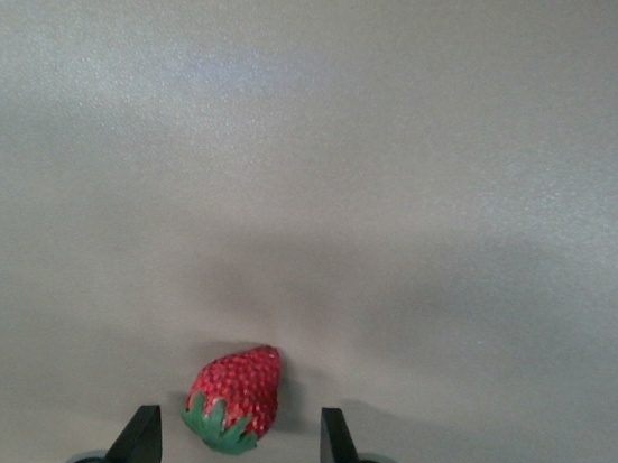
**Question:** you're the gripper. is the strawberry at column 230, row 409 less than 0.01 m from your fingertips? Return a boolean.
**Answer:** False

